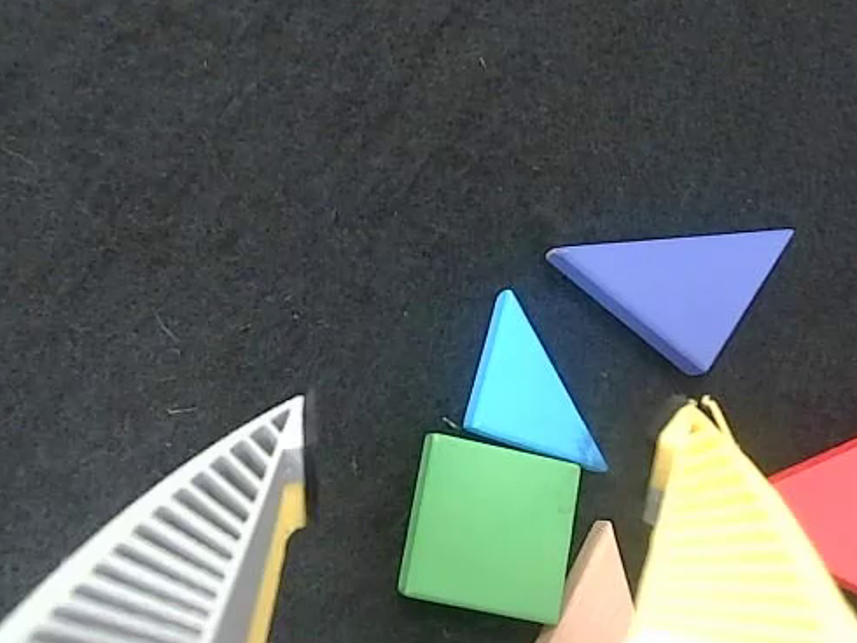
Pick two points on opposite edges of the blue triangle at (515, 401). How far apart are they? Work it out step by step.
Real size ≈ 2.5 cm
Opposite edges: (465, 429), (559, 378)
Size in pixels = sqrt((559 - 465)^2 + (429 - 378)^2) = 107 px
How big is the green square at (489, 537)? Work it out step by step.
Real size ≈ 3.4 cm
Opposite edges: (476, 608), (506, 450)
Size in pixels = sqrt((506 - 476)^2 + (608 - 450)^2) = 161 px
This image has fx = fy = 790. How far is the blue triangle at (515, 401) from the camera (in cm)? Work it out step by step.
Depth = focal length * real size / size in pixels = 790 * 2.5 / 107 = 18.5 cm
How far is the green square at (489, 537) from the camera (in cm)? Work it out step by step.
Depth = focal length * real size / size in pixels = 790 * 3.4 / 161 = 16.7 cm
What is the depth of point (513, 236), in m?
0.198
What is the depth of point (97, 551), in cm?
9.8
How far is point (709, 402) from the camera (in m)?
0.197
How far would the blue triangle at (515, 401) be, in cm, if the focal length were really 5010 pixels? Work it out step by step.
Depth = focal length * real size / size in pixels = 5010 * 2.5 / 107 = 117.1 cm
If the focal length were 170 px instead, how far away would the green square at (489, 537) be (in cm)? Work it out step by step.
Depth = focal length * real size / size in pixels = 170 * 3.4 / 161 = 3.6 cm
